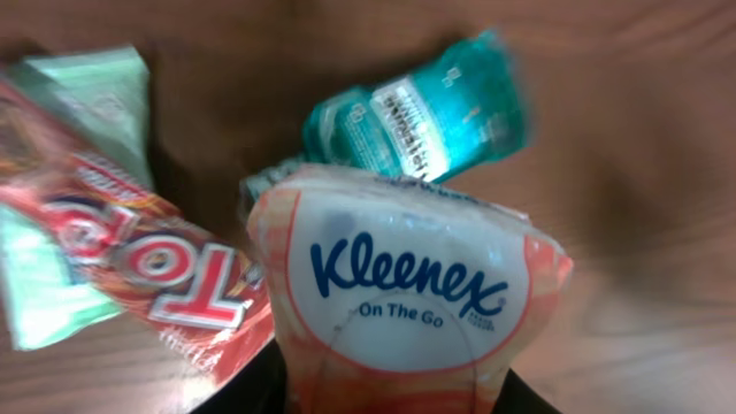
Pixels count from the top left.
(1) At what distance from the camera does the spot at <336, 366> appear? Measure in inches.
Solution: 2.4 inches
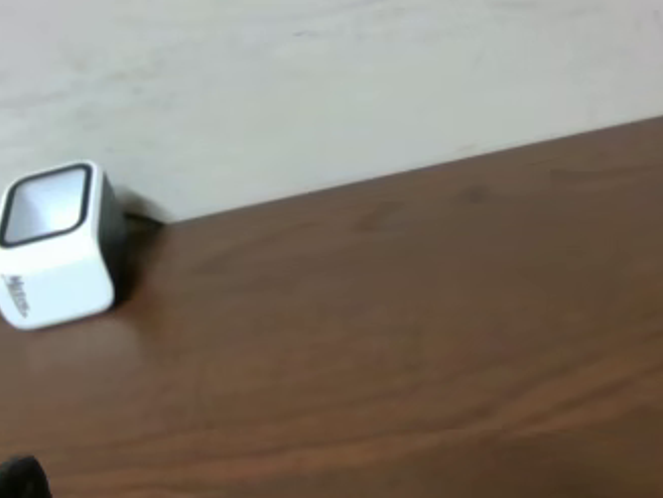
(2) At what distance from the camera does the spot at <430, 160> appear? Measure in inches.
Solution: 23.8 inches
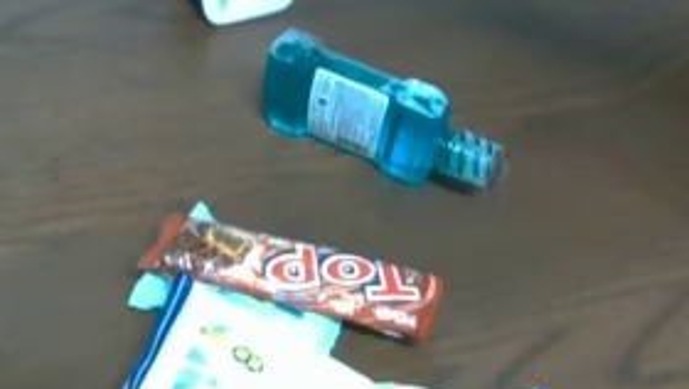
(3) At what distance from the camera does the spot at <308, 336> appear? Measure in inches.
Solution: 17.6 inches
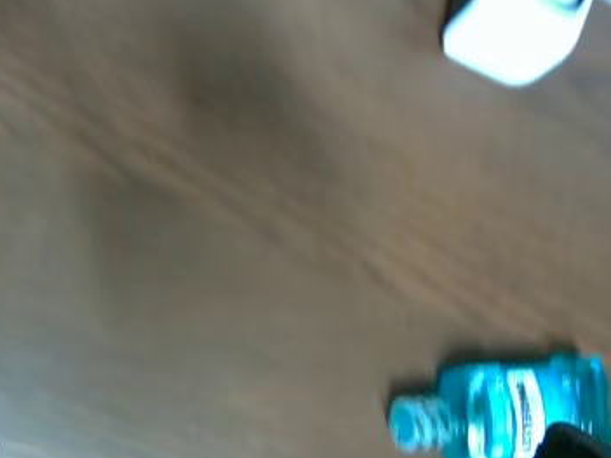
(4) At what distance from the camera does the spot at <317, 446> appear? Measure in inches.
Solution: 14.0 inches
